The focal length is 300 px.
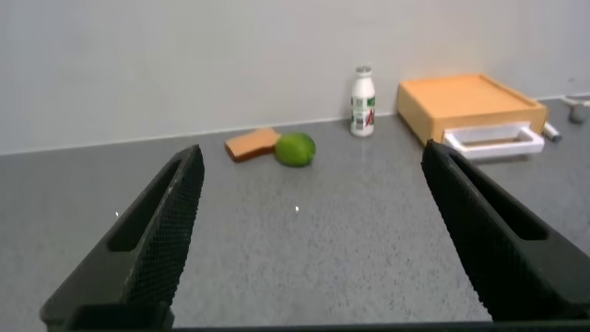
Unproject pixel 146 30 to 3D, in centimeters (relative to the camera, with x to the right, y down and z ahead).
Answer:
(-31.0, -29.0, 64.0)

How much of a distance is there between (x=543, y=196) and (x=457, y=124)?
6.62 inches

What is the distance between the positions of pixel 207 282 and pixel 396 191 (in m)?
0.321

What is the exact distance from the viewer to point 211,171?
603 mm

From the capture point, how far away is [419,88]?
2.158 feet

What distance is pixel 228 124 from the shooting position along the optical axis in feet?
2.459

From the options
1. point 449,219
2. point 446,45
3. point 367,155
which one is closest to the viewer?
point 449,219

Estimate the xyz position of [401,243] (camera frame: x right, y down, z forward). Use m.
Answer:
(0.151, 0.105, 0.401)

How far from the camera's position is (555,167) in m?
0.496

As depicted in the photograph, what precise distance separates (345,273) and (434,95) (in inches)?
17.44

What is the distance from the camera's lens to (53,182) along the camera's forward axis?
63.2 centimetres

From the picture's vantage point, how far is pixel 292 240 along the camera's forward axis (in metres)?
0.426

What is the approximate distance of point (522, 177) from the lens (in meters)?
0.485

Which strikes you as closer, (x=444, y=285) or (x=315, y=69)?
(x=444, y=285)

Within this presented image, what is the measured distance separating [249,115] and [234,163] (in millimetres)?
168

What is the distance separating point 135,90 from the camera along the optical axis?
2.317ft

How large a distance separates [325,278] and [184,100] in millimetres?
547

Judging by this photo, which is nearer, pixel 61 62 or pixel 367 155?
pixel 367 155

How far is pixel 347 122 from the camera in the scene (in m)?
0.726

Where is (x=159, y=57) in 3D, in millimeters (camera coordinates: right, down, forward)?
(-292, -242, 668)

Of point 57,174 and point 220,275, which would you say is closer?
point 220,275

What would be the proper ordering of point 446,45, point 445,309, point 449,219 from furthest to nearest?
1. point 446,45
2. point 445,309
3. point 449,219

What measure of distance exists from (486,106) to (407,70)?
19.7 centimetres
